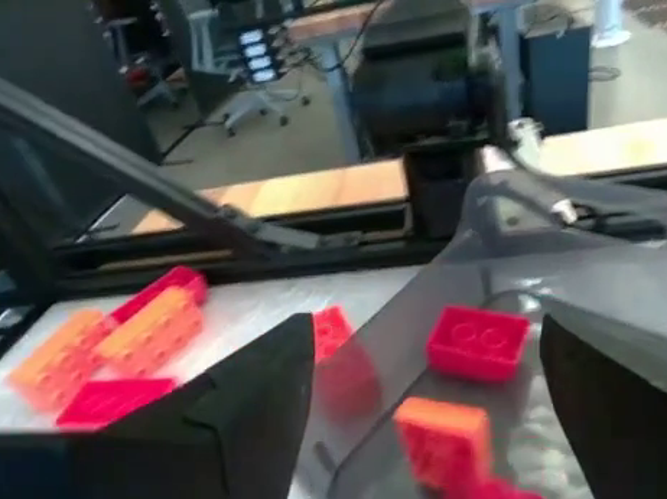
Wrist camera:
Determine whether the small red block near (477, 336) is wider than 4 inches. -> no
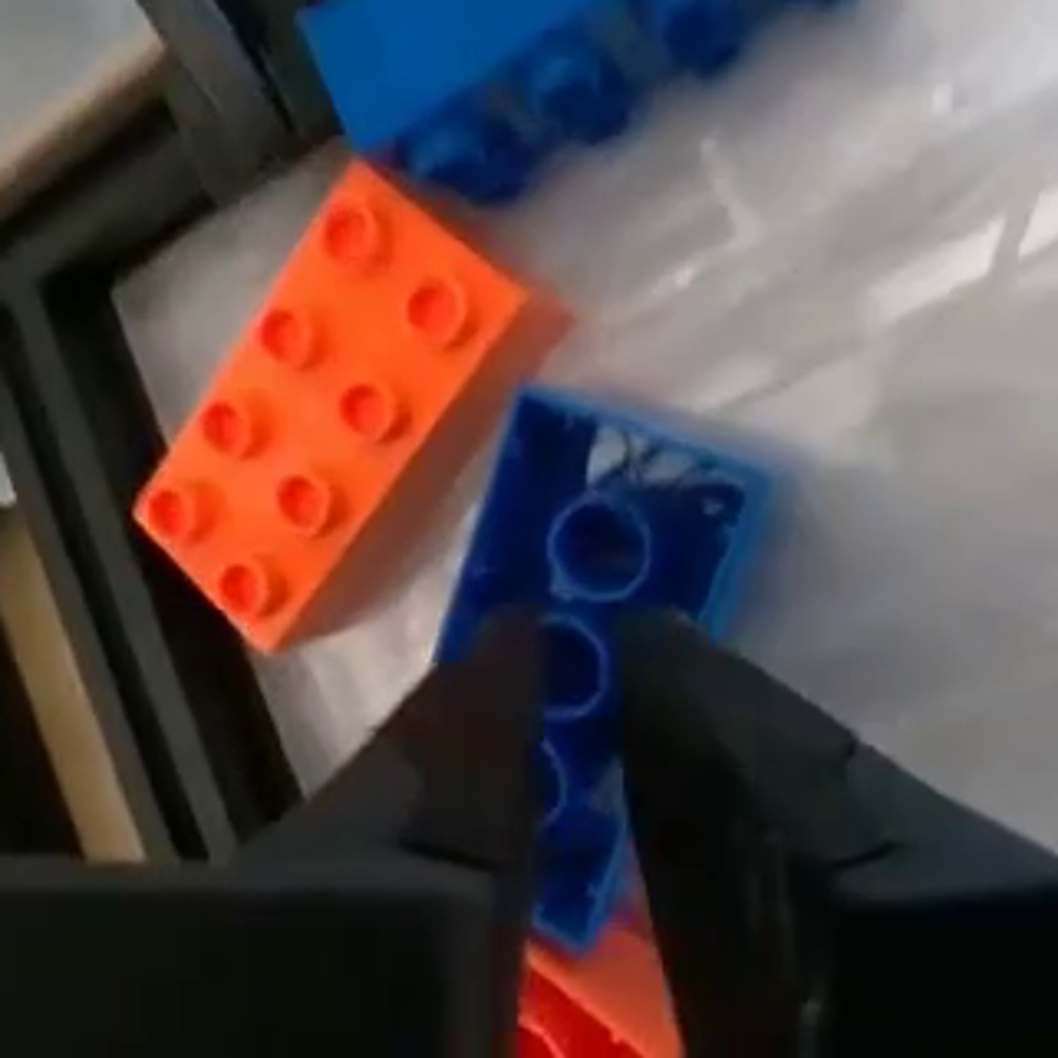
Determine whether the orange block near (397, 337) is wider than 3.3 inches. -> no
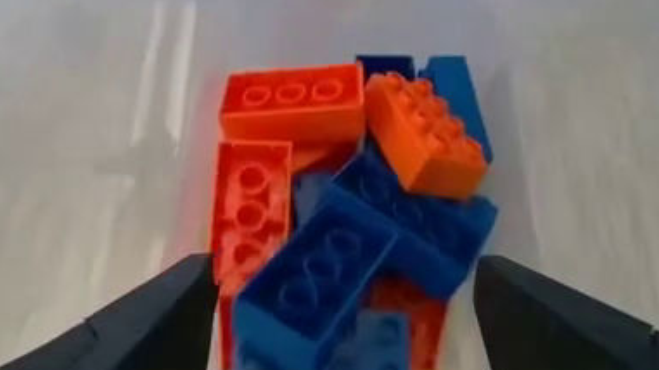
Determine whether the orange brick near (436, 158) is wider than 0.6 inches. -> yes
